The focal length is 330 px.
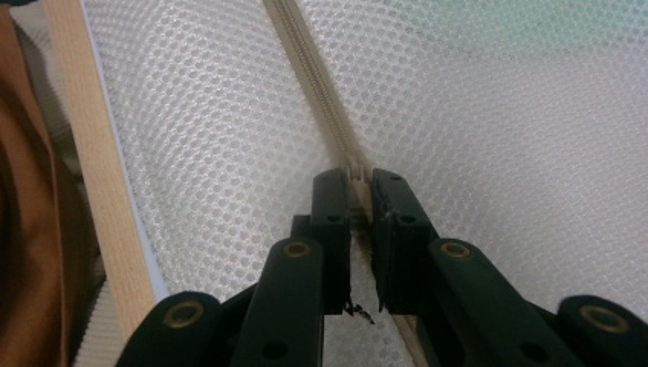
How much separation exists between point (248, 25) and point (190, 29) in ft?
0.076

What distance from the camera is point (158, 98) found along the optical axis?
124 mm

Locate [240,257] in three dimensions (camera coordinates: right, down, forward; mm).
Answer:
(-26, 23, 104)

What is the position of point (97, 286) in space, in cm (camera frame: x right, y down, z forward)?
(-13.4, 6.1, 19.5)

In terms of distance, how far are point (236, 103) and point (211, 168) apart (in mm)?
27

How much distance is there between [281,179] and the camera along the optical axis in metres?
0.112

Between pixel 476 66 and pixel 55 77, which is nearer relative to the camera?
pixel 476 66

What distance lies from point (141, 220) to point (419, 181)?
0.323ft

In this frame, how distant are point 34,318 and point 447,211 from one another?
0.690ft

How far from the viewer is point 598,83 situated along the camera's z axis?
0.474ft

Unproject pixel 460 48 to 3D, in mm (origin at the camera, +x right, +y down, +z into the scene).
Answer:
(60, -59, 145)

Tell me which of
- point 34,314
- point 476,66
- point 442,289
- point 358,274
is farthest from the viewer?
point 34,314

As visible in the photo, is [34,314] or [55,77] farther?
[55,77]

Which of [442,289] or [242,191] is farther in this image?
[242,191]

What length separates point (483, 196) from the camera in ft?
0.401

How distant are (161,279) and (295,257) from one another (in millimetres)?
64

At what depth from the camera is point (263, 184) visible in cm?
11.1

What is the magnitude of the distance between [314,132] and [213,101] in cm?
3.9

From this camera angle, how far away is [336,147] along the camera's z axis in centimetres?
11.7

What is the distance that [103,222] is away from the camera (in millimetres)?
119

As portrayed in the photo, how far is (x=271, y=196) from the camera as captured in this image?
0.109m

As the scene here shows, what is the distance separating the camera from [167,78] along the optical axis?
0.125 m

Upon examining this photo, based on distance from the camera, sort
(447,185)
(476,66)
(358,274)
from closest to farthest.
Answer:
(358,274), (447,185), (476,66)
